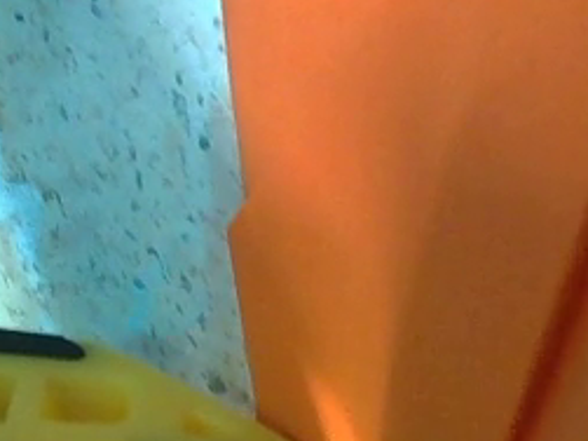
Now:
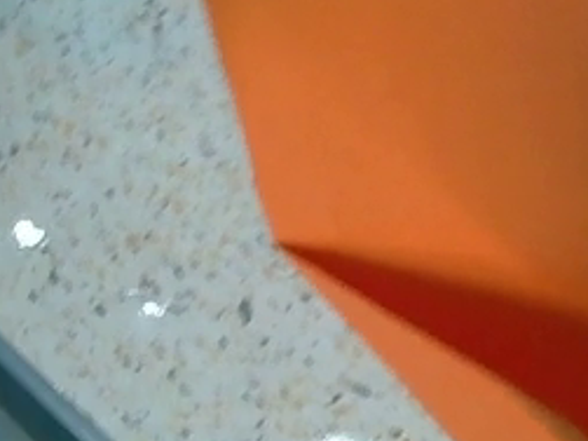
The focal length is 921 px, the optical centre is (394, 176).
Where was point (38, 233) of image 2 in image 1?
out of view
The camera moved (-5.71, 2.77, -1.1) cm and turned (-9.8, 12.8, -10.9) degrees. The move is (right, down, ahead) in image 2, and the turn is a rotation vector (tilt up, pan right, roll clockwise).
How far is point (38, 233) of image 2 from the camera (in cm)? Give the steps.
Match in image 1: out of view, so can't triangulate
Estimated depth ≈ 21.3 cm
